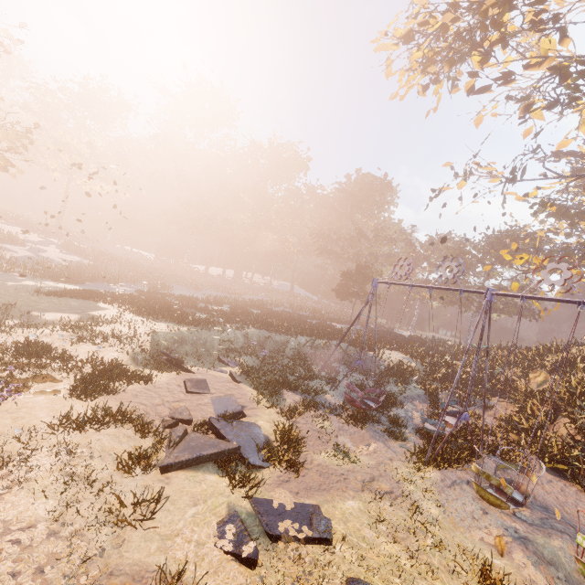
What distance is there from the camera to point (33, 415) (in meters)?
7.69

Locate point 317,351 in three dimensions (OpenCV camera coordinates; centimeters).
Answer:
(198, 464, 2302)

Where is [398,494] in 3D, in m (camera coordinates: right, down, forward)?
(2.87, 5.48, 7.95)

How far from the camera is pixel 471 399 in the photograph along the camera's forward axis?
18078 mm

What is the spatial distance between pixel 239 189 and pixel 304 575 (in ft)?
196

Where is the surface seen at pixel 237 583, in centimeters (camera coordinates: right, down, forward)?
(-91, 477, 479)

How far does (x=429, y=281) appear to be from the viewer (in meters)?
52.1

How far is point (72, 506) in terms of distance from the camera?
5.36 meters

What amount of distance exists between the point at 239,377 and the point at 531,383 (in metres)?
12.0

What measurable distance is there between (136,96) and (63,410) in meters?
59.7

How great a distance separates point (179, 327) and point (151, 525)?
13636 millimetres

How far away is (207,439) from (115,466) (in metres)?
2.19

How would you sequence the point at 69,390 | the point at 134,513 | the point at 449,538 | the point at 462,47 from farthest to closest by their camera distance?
the point at 462,47 > the point at 69,390 > the point at 449,538 > the point at 134,513

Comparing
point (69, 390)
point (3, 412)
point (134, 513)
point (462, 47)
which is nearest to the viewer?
point (134, 513)

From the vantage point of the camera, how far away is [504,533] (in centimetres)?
760

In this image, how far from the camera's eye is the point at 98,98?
45.2 metres

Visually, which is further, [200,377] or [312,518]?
[200,377]

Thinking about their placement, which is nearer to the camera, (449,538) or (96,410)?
(449,538)

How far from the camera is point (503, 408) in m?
17.5

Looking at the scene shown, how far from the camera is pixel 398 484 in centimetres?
837

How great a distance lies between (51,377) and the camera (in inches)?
387

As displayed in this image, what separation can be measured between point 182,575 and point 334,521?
133 inches

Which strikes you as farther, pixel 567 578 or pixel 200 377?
pixel 200 377
